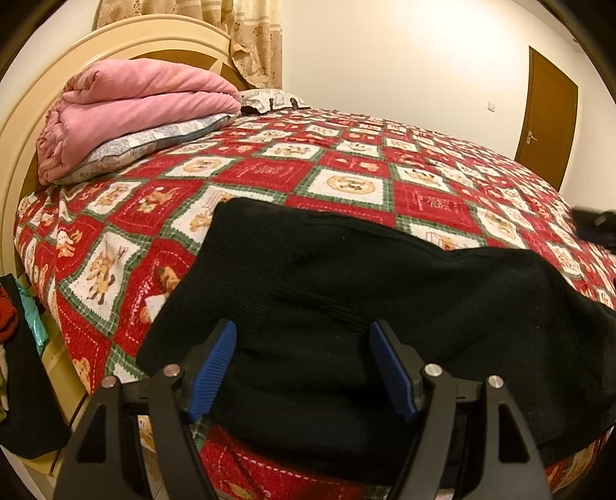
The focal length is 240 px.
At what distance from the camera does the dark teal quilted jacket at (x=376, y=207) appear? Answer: Not in view.
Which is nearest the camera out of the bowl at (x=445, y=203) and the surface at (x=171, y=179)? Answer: No bowl in this image.
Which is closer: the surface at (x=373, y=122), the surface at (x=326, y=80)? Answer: The surface at (x=373, y=122).
